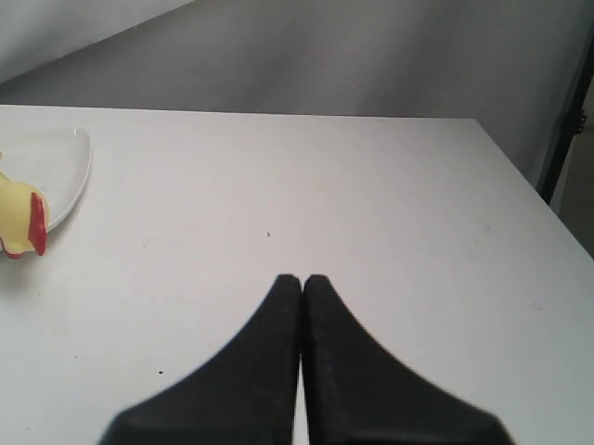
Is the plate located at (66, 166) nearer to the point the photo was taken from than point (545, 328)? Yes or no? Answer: no
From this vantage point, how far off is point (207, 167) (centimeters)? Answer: Maybe 52.7 centimeters.
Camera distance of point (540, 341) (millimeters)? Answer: 348 millimeters or so.
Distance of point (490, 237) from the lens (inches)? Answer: That's 17.7 inches.
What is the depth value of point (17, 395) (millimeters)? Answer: Depth: 285 millimeters.
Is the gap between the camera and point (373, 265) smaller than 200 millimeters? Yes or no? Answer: no
